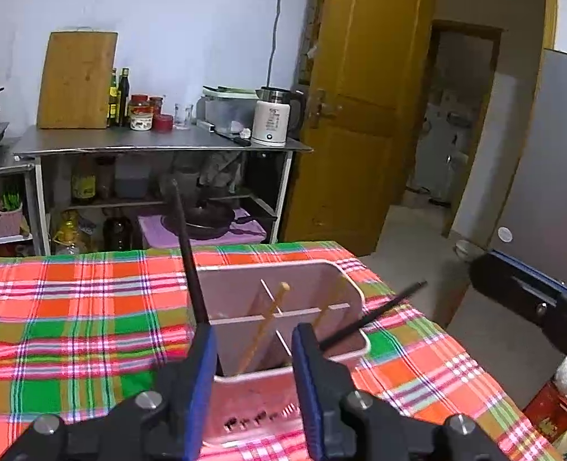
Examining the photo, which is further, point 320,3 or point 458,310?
point 320,3

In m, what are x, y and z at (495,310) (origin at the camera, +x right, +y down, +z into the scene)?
(0.773, 0.276, 1.047)

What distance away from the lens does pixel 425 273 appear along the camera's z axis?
2.229 metres

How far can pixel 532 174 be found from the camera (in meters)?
0.910

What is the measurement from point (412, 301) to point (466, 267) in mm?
903

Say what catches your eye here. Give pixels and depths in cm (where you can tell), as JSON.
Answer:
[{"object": "wooden chopstick", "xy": [264, 325]}, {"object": "long black chopstick", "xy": [187, 254]}, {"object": "pink caddy", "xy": [340, 278], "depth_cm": 32.7}]

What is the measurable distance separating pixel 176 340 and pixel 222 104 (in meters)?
1.284

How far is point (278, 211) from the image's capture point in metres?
1.573

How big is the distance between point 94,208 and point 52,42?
809mm

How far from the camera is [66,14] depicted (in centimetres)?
103.7

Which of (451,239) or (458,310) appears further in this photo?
(451,239)

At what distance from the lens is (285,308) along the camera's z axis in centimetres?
33.7

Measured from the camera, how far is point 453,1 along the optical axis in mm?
2428

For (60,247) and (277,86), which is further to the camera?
(277,86)

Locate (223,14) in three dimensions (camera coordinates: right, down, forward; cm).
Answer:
(-26.7, -105.4, 142.0)

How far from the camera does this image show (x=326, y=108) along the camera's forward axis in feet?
5.072

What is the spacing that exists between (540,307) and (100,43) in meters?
1.597

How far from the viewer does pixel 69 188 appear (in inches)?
50.24
